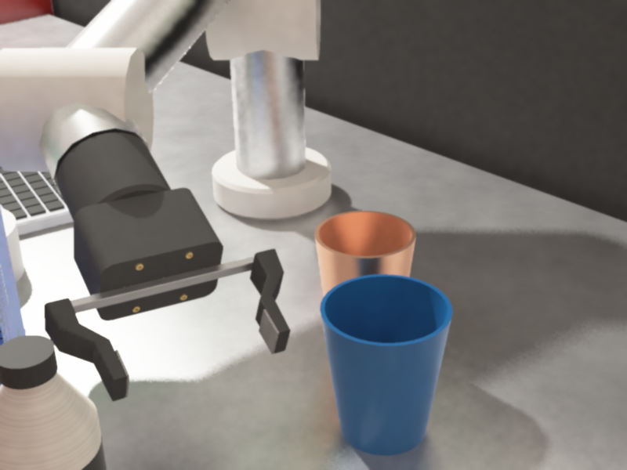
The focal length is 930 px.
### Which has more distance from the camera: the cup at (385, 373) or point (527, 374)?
Point (527, 374) is the more distant one.

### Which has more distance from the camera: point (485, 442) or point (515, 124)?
Point (515, 124) is the more distant one.

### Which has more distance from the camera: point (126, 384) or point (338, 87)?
Point (338, 87) is the more distant one.

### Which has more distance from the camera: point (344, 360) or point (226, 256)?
Point (226, 256) is the more distant one.

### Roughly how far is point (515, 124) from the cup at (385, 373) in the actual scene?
Around 508 mm, point to point.

